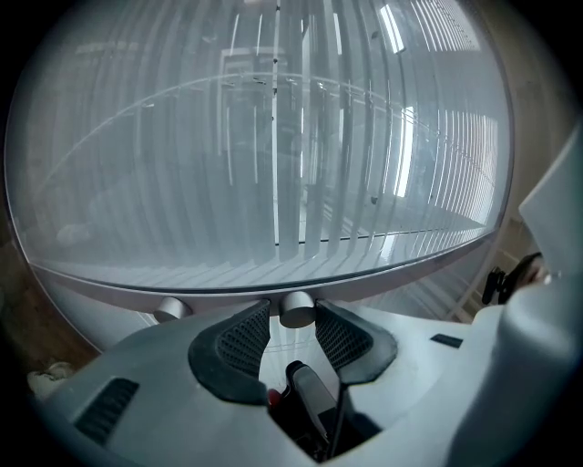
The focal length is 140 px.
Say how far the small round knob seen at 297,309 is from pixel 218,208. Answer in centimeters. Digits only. 10.7
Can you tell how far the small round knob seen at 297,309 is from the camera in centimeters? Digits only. 9.0
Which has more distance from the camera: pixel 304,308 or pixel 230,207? pixel 230,207
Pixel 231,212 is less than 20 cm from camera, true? yes
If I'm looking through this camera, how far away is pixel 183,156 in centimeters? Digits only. 9.8
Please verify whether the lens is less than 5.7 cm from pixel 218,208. no
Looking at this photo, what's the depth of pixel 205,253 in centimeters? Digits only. 12.1
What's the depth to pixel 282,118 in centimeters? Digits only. 10.3
